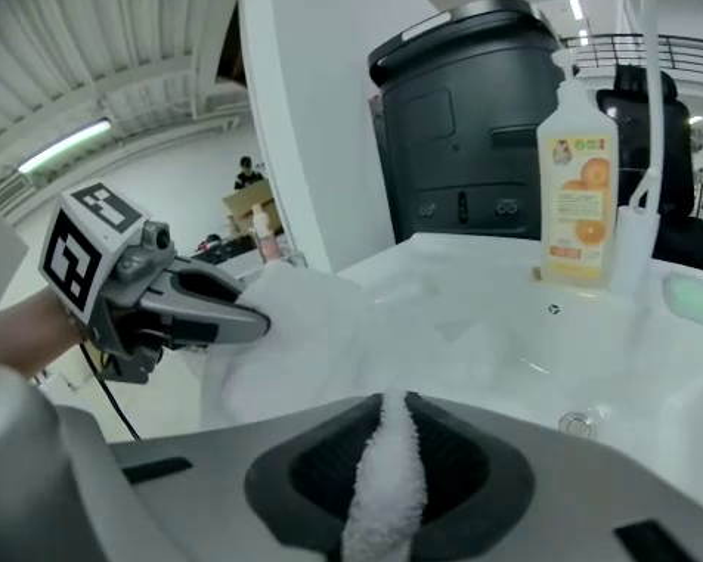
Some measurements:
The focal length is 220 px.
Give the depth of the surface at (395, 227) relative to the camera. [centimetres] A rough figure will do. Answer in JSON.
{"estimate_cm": 72}
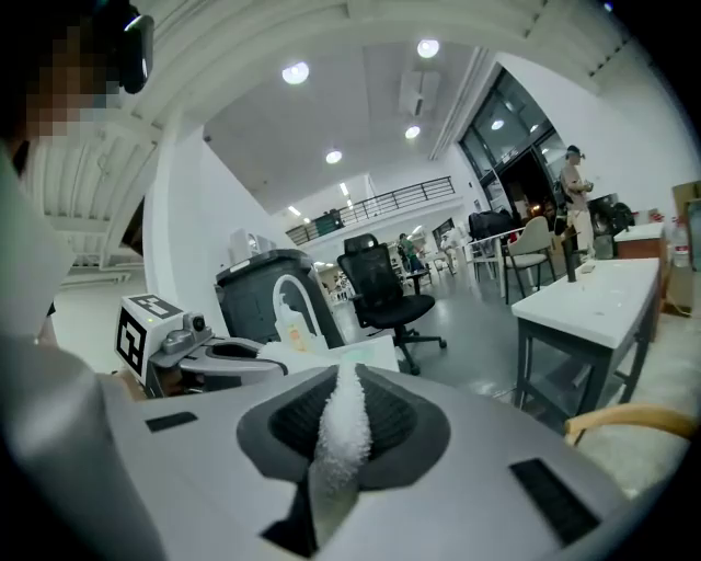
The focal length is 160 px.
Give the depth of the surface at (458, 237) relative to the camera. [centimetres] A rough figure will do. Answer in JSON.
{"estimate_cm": 525}
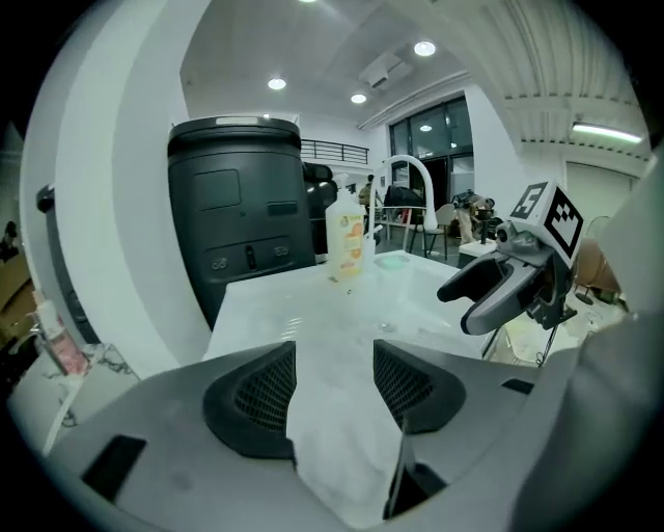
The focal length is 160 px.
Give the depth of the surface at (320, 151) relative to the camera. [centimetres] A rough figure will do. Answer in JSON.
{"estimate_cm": 513}
